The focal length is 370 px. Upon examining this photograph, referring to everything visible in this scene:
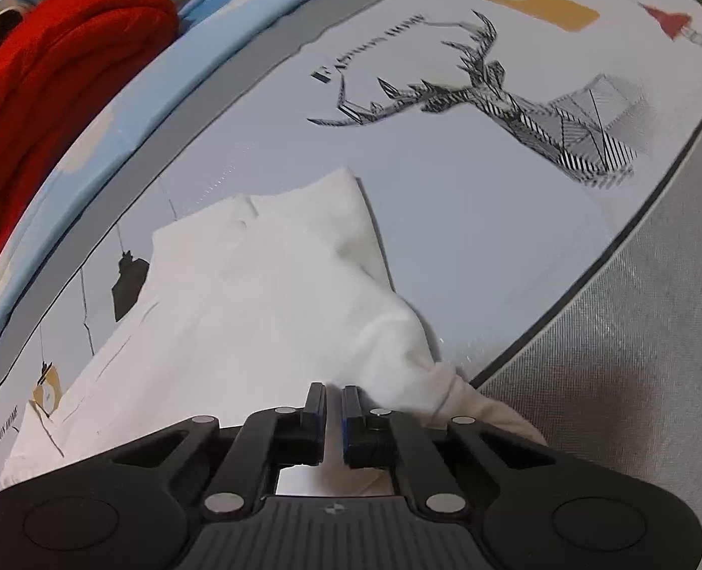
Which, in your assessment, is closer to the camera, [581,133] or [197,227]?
[581,133]

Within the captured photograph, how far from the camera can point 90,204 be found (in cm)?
38.0

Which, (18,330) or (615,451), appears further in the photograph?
(18,330)

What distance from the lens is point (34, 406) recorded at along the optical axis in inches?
11.17

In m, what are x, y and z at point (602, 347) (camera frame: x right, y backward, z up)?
(0.117, -0.144, -0.027)

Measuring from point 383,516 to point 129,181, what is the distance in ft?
1.370

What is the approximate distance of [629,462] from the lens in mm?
120

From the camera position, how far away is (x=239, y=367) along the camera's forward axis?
7.19 inches

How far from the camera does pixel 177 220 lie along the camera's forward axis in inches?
10.87

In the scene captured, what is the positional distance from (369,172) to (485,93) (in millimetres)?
101

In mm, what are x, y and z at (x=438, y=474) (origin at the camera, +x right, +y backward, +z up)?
(17, -65, -37)

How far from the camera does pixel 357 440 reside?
0.304ft

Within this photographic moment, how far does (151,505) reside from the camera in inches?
1.92

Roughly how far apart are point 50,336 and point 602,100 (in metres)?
0.545

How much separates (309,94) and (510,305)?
234 millimetres

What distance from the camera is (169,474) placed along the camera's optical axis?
6.0 cm

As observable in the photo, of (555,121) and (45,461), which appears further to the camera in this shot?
(45,461)

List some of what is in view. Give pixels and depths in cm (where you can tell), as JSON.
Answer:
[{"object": "white garment", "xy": [259, 290], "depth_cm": 20.6}, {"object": "deer-print mat", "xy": [465, 204], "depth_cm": 19.7}, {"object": "red knit", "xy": [38, 94]}]
